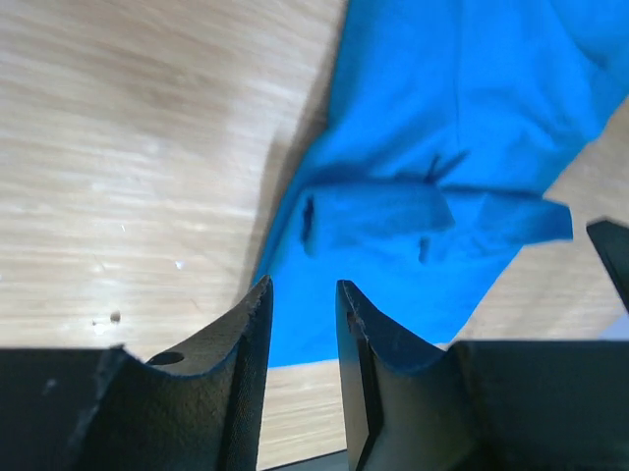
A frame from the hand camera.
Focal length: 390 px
the depth at point (x=612, y=53), in cm?
22.4 centimetres.

the depth at point (x=106, y=39), in cm?
13.9 centimetres.

the depth at point (x=509, y=287), in cm?
39.9 centimetres.

the depth at point (x=81, y=64), in cm?
14.0 centimetres.

the depth at point (x=394, y=181), in cm?
21.9 centimetres.

the depth at point (x=104, y=274), in cm?
20.0 centimetres.

what is distance of point (x=383, y=34) to the camera
(Unit: cm)
16.4 centimetres.

